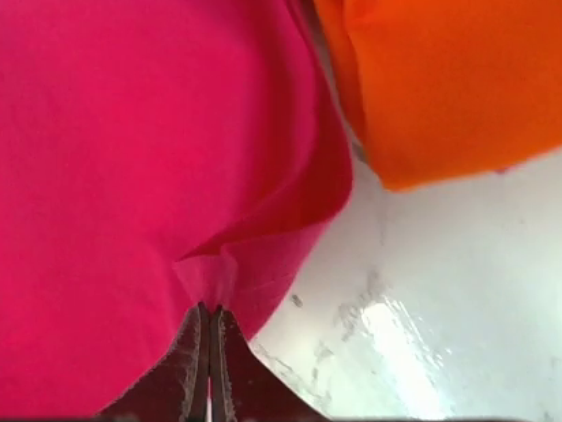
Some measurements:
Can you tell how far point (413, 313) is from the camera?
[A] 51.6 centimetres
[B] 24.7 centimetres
[B] 24.7 centimetres
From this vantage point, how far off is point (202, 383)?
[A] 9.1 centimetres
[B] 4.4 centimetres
[A] 9.1 centimetres
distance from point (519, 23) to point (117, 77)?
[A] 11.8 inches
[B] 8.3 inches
[B] 8.3 inches
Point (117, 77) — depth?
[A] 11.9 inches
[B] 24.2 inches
[A] 11.9 inches
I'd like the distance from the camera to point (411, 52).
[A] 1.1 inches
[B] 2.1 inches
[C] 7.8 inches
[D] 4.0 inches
[C] 7.8 inches
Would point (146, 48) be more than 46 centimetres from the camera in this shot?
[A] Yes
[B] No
[B] No
